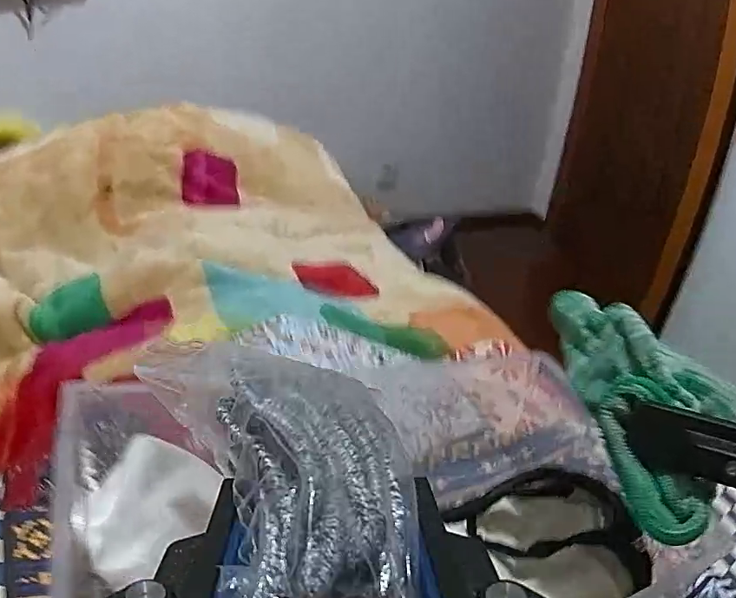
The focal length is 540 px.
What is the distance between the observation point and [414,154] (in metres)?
1.92

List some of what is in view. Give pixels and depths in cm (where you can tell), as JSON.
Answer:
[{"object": "white cloth", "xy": [146, 503], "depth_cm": 15.3}, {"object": "heaped multicoloured blanket", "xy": [120, 252], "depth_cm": 56.3}, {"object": "wooden door", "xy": [667, 61], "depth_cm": 163.1}, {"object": "clear plastic bin", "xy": [72, 495]}]

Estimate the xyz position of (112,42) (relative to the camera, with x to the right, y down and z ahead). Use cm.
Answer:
(-66.0, -71.0, 119.5)

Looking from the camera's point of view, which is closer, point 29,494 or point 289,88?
point 29,494

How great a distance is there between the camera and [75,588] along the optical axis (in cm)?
12.0

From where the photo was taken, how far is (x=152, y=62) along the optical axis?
1288 millimetres

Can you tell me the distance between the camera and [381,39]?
5.279 feet

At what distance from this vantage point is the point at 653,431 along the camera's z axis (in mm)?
143

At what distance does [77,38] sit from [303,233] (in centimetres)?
99.9

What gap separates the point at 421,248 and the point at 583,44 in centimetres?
128.8

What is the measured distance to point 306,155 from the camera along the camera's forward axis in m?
0.84

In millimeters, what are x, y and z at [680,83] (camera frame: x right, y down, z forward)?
(1147, -815, 1601)

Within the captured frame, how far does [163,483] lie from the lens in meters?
0.16

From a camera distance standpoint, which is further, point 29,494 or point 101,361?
point 101,361

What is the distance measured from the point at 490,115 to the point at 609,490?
2007 millimetres

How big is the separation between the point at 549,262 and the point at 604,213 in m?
0.32

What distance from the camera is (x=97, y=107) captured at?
1.27 meters

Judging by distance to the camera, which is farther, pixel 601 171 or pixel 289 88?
pixel 601 171
